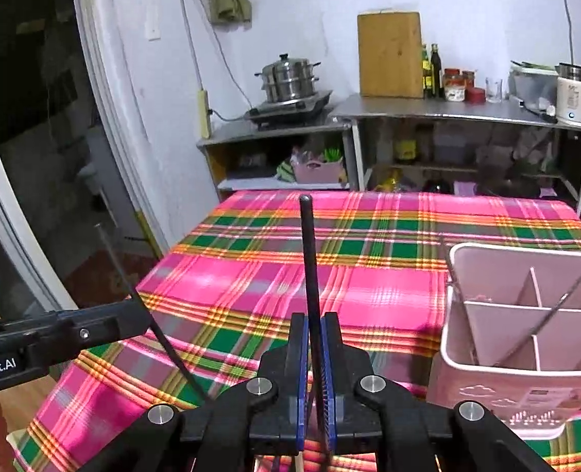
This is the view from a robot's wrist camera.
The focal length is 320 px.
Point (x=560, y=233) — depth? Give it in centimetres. It's about 39.0 centimetres away.
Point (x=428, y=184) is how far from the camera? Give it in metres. I'd say 1.544 metres.
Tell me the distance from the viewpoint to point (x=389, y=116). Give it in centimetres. Estimated at 108.8 centimetres.
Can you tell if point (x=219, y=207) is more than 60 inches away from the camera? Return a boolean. false
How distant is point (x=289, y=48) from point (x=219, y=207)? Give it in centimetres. It's about 124.3 centimetres.
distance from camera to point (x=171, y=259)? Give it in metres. Approximately 0.555 metres.
